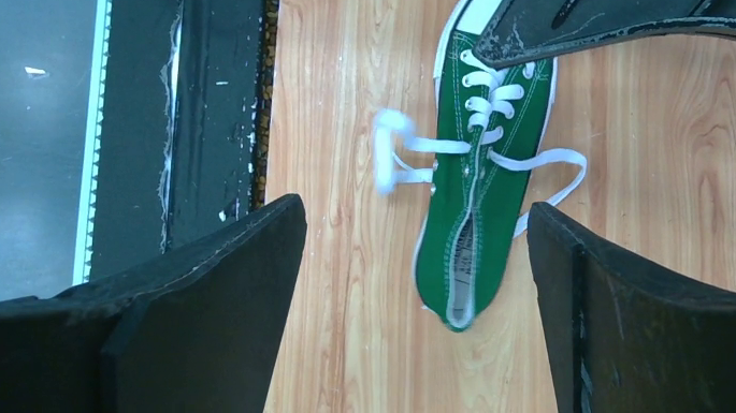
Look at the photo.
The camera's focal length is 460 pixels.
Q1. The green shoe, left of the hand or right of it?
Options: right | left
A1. right

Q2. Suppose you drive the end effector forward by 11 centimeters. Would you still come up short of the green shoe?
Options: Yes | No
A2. Yes

